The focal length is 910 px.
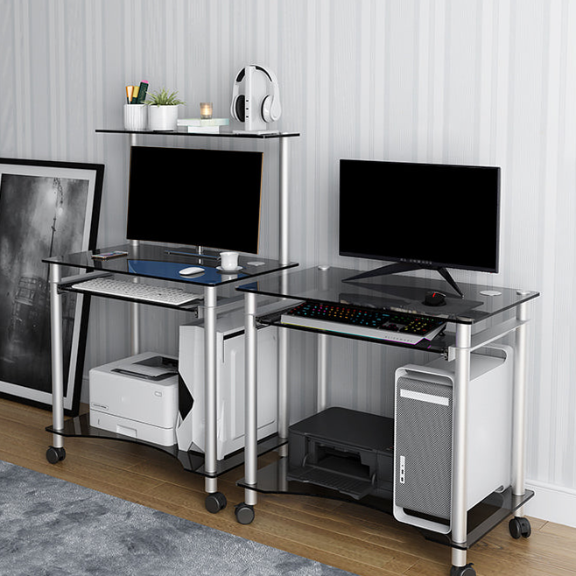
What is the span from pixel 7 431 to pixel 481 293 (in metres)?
2.30

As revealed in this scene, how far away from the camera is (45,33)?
432 centimetres

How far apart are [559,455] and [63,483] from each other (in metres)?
1.87

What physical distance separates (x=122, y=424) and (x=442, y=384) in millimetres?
1457

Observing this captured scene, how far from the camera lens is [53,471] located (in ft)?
12.0

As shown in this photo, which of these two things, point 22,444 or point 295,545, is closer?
point 295,545

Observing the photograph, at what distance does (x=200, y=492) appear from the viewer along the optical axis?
11.4 feet

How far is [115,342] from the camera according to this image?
4.35 metres

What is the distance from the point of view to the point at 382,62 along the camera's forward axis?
11.0ft

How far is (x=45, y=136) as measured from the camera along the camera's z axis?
443 cm

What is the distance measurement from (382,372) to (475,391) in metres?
0.75

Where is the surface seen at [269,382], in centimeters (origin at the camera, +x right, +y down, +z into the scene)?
(-7, 37, 362)

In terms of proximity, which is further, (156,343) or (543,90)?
(156,343)

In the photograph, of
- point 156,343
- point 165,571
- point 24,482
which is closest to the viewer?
point 165,571

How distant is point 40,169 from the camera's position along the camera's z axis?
443 cm

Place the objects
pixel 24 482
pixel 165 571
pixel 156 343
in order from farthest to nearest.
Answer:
pixel 156 343, pixel 24 482, pixel 165 571

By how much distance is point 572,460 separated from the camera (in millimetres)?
3190

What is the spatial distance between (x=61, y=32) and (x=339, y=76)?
1532 mm

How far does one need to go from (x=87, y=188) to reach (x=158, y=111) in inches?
29.5

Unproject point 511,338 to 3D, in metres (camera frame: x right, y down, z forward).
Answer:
(0.81, 0.18, 3.29)

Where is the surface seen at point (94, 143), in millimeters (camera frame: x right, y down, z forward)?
(-905, -676, 4248)

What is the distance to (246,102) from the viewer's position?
3.49 meters

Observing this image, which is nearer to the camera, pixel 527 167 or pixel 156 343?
pixel 527 167
